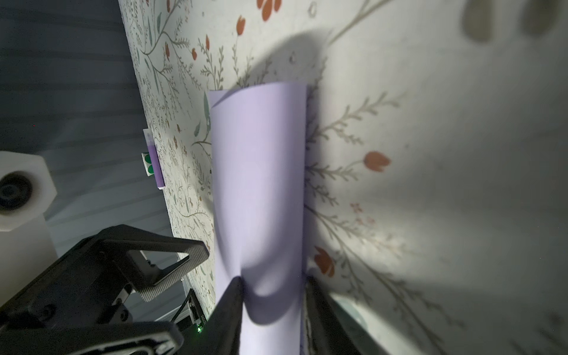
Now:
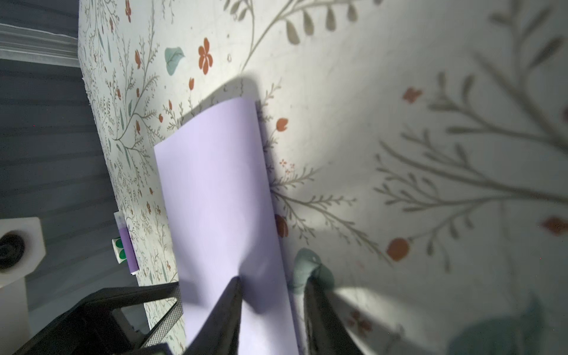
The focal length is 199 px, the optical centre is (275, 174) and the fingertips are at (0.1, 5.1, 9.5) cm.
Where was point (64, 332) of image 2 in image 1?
[84, 264]
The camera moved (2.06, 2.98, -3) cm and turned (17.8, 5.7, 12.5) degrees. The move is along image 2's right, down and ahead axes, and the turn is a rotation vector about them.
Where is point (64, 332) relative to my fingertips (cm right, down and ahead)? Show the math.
Match in image 1: (84, 264)
Lens distortion: small
With the camera's turn undone = (84, 264) rotated by (-17.8, -5.7, -12.5) degrees = (18, 440)
Disparity in y = 440 - 332 = 108 px
Pixels from centre = 440 - 174 = 266 px
Depth = (focal length * move down - pixels from centre * move ahead) / disparity = (199 * 2.98 - 266 * (-3)) / 108 = (593.02 - (-798)) / 108 = 1391.02 / 108 = 12.9 cm
Right of the camera ≈ -13.7 cm
Down from the camera ≈ 9.6 cm
From the fingertips = (right, down, depth) - fingertips = (-13.7, 9.6, 12.9) - (0.1, 5.1, 9.5) = (-13.8, 4.5, 3.4) cm
Would closing now pinch that exact spot? no
